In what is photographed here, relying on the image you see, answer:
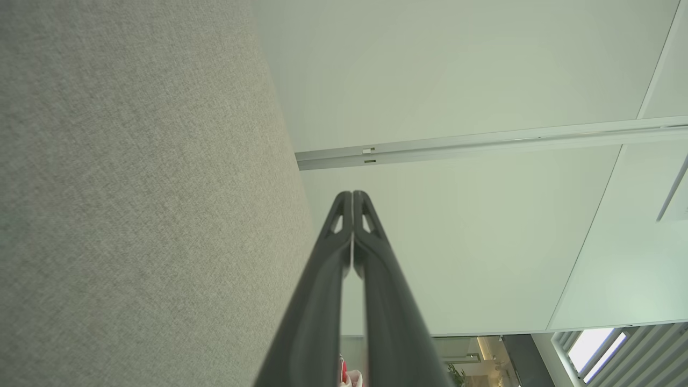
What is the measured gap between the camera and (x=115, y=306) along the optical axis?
0.444 feet

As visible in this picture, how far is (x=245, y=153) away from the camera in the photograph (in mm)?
275

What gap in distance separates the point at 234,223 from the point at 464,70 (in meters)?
0.634

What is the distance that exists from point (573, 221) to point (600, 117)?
35.6 centimetres

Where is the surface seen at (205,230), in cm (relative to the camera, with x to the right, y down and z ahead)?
(-11.1, 3.6, 20.7)

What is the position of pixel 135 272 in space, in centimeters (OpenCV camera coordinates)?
(-12.1, 5.0, 14.8)

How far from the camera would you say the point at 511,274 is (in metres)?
0.983

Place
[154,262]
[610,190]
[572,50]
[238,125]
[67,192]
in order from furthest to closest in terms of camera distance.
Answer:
[610,190]
[572,50]
[238,125]
[154,262]
[67,192]

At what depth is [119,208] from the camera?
0.140 meters

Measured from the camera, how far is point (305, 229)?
45.8 centimetres

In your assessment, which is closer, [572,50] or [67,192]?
[67,192]

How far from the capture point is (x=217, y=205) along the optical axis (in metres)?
0.224

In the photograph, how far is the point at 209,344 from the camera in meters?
0.202

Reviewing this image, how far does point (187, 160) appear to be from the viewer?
19.3 cm

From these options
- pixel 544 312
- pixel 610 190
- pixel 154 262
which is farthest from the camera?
pixel 544 312

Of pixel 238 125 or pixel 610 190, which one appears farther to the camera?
pixel 610 190

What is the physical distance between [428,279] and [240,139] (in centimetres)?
96.4

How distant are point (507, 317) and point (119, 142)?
1.405 metres

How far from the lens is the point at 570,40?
0.585 m

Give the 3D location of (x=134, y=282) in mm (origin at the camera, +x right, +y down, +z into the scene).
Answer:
(-121, 56, 146)

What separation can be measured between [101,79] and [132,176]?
0.054 meters

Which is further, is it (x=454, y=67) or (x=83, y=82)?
(x=454, y=67)

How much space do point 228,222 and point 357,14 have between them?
21.99 inches
